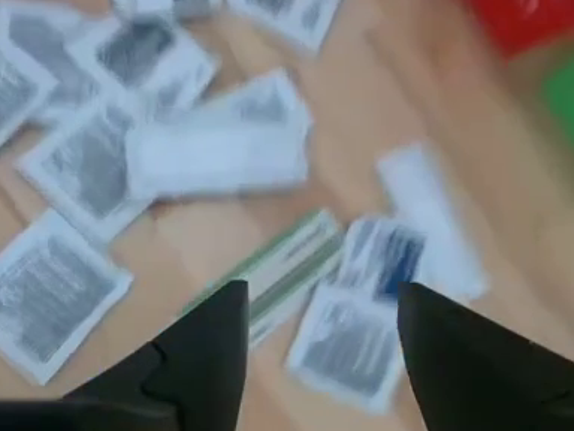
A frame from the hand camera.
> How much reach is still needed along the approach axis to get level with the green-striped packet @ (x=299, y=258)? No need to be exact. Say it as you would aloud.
twelve centimetres
